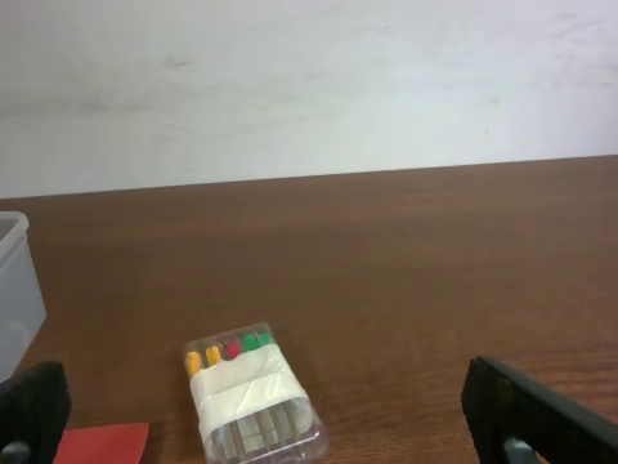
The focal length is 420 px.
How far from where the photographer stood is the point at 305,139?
2.005ft

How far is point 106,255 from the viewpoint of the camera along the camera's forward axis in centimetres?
43.6

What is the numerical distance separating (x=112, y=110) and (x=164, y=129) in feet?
0.234

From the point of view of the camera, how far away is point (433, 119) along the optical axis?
633mm

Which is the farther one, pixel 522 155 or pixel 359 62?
pixel 522 155

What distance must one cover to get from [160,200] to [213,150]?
105mm

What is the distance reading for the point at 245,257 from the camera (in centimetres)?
44.0

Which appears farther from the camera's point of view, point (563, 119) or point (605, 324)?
point (563, 119)

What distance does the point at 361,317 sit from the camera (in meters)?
0.365

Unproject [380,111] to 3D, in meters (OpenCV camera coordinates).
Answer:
(0.101, -0.173, 0.613)

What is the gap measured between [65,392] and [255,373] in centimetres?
18.4

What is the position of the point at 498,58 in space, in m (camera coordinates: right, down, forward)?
(0.265, -0.243, 0.610)

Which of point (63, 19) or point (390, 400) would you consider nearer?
point (390, 400)

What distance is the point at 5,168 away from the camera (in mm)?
548

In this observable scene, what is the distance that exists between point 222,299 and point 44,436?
0.299m

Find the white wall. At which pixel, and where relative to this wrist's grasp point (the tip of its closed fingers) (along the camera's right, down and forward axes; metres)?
[372, 77], offset (0.097, -0.247, 0.493)

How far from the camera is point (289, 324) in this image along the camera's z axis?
0.355 metres

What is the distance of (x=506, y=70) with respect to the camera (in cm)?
62.0
